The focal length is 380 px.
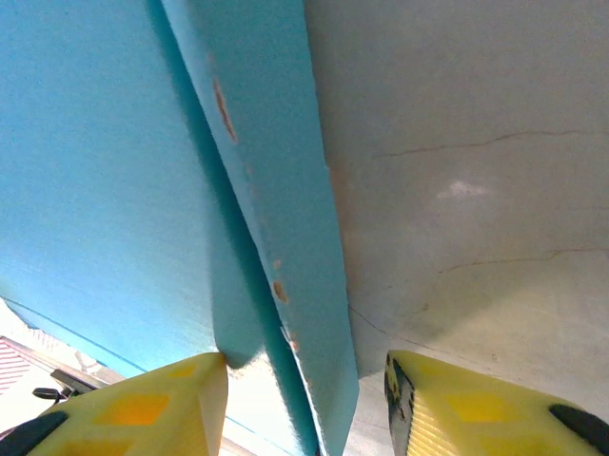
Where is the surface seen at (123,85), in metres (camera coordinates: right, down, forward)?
(-0.029, -0.023, 0.060)

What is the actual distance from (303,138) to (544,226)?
0.045m

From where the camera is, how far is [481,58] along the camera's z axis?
2.09 inches

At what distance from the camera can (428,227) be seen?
0.075m

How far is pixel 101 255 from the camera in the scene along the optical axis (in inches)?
4.31

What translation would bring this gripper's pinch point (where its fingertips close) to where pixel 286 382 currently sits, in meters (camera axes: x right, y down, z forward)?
(-0.005, 0.005, 0.005)

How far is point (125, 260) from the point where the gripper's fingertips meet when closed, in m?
0.057

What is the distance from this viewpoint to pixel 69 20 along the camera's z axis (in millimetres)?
57

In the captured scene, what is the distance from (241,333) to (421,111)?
6.4 cm

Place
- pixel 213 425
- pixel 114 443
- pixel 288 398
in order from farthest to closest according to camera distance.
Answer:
pixel 288 398
pixel 213 425
pixel 114 443

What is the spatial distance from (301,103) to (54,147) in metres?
0.059

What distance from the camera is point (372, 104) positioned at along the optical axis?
65 mm

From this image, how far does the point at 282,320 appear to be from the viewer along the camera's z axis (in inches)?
3.16

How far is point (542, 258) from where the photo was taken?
0.067 meters

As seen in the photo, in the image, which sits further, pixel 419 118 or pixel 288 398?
pixel 288 398

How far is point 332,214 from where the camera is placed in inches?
3.27

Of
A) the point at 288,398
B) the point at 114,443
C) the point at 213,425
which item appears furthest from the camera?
the point at 288,398

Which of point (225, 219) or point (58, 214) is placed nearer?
point (225, 219)

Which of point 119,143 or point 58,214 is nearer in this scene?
point 119,143

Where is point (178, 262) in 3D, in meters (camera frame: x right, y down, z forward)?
(-0.028, 0.008, 0.087)

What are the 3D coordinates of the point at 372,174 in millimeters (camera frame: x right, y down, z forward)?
(14, -11, 74)

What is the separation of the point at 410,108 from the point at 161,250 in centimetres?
6.2

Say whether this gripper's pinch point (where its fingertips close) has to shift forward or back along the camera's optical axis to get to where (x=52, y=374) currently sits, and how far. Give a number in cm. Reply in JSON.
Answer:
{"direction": "forward", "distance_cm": 43.4}

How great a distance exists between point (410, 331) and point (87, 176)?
0.288ft

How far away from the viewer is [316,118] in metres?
0.070

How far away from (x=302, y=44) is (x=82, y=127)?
47mm

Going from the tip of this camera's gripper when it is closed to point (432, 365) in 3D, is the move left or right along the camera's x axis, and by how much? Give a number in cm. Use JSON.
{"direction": "right", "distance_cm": 2.7}
